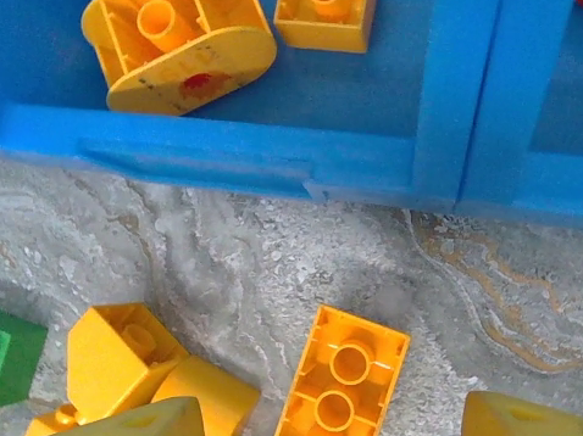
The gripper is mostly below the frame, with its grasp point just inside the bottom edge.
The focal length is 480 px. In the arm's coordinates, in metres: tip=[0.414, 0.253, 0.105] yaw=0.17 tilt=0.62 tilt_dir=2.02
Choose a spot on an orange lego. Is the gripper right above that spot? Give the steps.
Orange lego: at (346, 374)
Going straight down, the gripper lands at: (371, 373)
Gap right in the picture ≈ -0.008 m
Gap up in the picture ≈ -0.001 m
Picture right, in the arm's axes = (cos(yaw), sin(yaw)) = (cos(0.17), sin(0.17)) = (0.986, 0.169)
Picture up, in the arm's axes = (-sin(yaw), cos(yaw)) = (-0.169, 0.986)
Move = gap right × picture right + gap up × picture up = -0.008 × (0.986, 0.169) + (-0.001) × (-0.169, 0.986) = (-0.008, -0.002) m
Target = tip + move = (0.414, 0.253) + (-0.008, -0.002) = (0.406, 0.251) m
Length of the move = √((-0.008)² + (-0.002)²) = 0.008 m
Lined up (within 0.02 m)? 0.008 < 0.02, so yes
